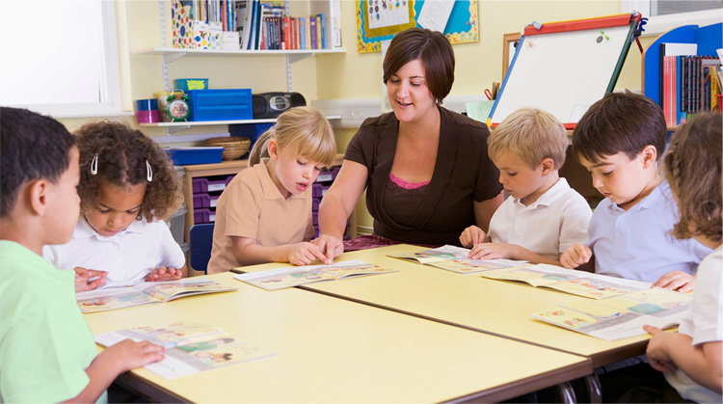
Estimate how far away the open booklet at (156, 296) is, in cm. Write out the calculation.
Opposite edges: (80, 308), (231, 287)
Physical size ≈ 33.9 cm
Apparent size = √((231 - 80)² + (308 - 287)²) = 152 px
Focal length ≈ 740 px
Depth = focal length · physical size / apparent size = 740 · 33.9 / 152 = 165.0 cm
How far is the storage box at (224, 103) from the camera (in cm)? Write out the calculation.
Opposite edges: (189, 105), (252, 103)
Physical size ≈ 36.9 cm
Apparent size = √((252 - 189)² + (105 - 103)²) = 63 px
Depth = focal length · physical size / apparent size = 740 · 36.9 / 63 = 433.4 cm
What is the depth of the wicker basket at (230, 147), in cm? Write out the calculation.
Opposite edges: (203, 144), (251, 144)
Physical size ≈ 28.2 cm
Apparent size = 251 - 203 = 48 px
Depth = focal length · physical size / apparent size = 740 · 28.2 / 48 = 434.8 cm
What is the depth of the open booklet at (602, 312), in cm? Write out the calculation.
Opposite edges: (538, 321), (689, 295)
Physical size ≈ 28.5 cm
Apparent size = √((689 - 538)² + (321 - 295)²) = 153 px
Depth = focal length · physical size / apparent size = 740 · 28.5 / 153 = 137.8 cm
